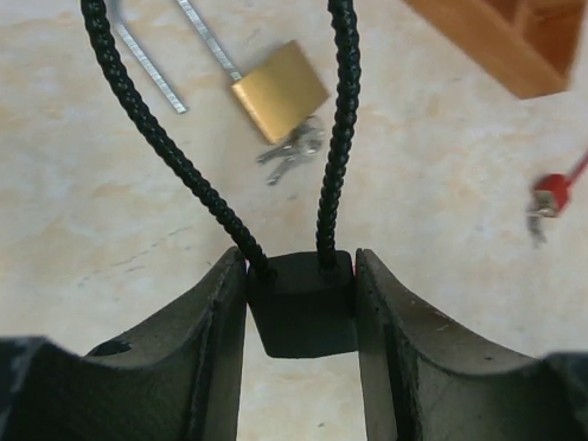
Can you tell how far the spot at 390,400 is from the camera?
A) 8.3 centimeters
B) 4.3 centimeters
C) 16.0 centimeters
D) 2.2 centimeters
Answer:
A)
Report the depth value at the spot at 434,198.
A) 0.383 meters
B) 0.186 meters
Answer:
A)
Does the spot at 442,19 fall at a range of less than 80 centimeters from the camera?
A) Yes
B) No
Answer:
A)
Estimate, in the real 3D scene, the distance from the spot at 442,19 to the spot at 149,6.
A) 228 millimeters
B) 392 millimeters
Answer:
A)
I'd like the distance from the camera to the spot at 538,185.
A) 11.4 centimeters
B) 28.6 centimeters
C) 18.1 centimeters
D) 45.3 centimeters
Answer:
D)
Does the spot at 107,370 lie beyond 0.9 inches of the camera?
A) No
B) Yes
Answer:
B)
